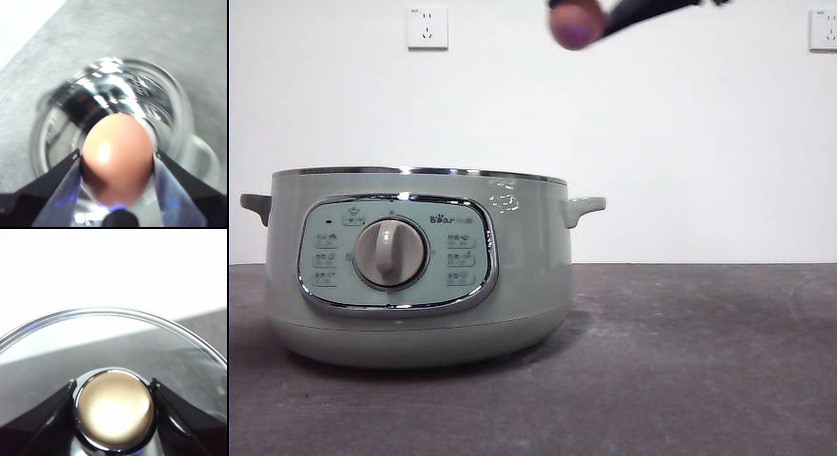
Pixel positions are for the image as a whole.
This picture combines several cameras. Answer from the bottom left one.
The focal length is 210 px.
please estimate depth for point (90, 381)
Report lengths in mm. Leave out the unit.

104

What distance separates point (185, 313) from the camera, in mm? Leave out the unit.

988

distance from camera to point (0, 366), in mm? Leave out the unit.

743

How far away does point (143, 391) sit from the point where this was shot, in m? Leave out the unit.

0.102

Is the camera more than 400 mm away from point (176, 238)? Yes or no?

Yes

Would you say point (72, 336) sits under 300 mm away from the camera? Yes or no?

No

